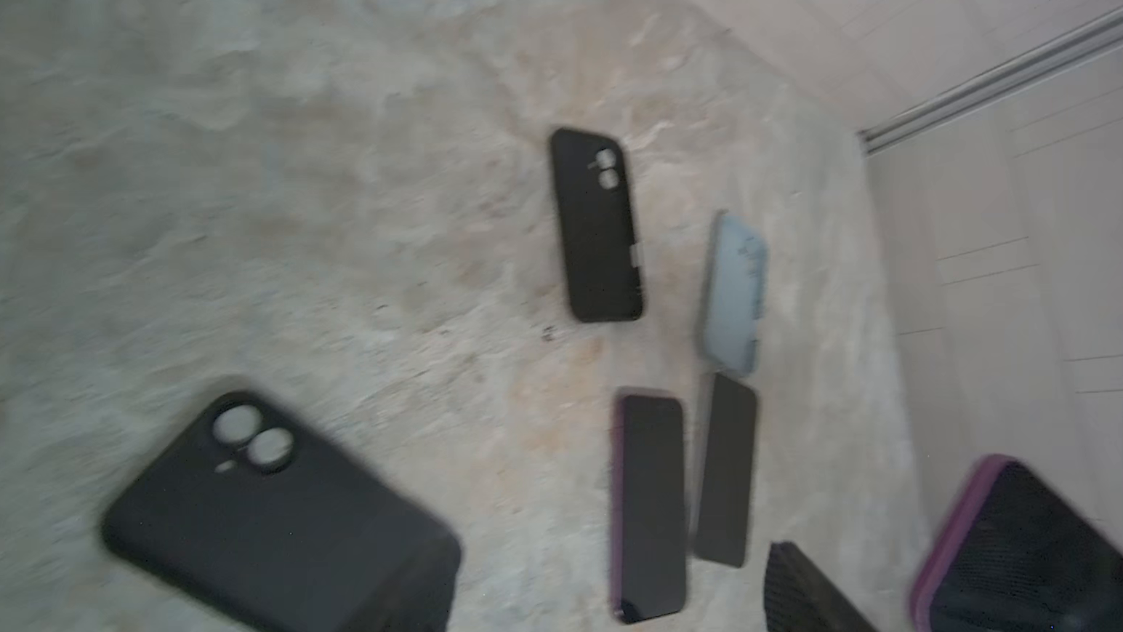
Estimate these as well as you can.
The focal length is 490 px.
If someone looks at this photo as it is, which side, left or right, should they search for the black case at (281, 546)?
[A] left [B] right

A

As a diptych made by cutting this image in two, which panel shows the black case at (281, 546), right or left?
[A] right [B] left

B

